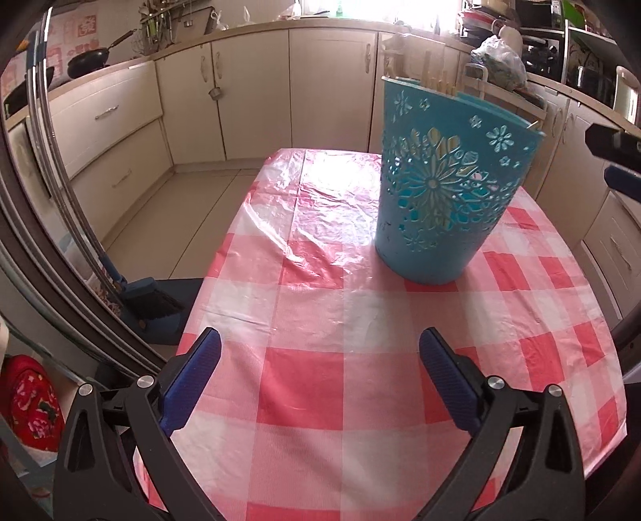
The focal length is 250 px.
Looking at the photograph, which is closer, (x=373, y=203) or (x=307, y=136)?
(x=373, y=203)

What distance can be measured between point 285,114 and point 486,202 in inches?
43.08

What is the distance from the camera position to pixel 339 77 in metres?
0.83

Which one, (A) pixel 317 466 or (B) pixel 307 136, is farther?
(B) pixel 307 136

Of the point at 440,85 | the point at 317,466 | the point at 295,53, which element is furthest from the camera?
the point at 295,53

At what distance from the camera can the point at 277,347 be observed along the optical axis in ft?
0.54

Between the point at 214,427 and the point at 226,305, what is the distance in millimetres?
97

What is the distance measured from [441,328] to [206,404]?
0.18 meters

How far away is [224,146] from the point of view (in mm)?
1124

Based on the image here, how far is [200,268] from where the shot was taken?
0.78 metres

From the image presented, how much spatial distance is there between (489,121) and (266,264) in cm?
20.1

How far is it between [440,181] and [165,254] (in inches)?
37.60

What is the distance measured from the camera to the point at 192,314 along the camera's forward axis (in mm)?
177

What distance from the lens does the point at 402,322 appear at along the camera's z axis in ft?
0.59

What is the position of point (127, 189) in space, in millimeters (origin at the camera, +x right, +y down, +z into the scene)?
(-911, -340, 881)

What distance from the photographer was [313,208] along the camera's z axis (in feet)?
0.91

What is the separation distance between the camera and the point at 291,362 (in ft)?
0.52

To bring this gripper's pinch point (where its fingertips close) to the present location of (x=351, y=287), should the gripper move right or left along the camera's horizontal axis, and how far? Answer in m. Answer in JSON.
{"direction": "right", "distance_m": 0.028}

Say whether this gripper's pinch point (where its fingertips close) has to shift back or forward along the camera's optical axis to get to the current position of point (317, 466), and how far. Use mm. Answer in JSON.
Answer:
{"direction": "back", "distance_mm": 23}

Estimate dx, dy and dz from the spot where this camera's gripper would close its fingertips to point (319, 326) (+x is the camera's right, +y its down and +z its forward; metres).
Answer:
(0.001, 0.014, 0.048)

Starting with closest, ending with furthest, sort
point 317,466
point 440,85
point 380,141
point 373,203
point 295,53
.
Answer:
point 317,466
point 440,85
point 373,203
point 295,53
point 380,141

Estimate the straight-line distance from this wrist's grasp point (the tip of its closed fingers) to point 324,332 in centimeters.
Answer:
4.8

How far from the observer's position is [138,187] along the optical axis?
0.96 m

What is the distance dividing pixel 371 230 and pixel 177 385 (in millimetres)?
229

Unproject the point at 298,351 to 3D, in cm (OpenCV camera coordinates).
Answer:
(-1.4, 6.3, 16.4)

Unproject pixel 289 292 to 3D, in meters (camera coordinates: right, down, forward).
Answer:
(-0.024, 0.026, 0.199)

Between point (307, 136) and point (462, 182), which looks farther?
point (307, 136)
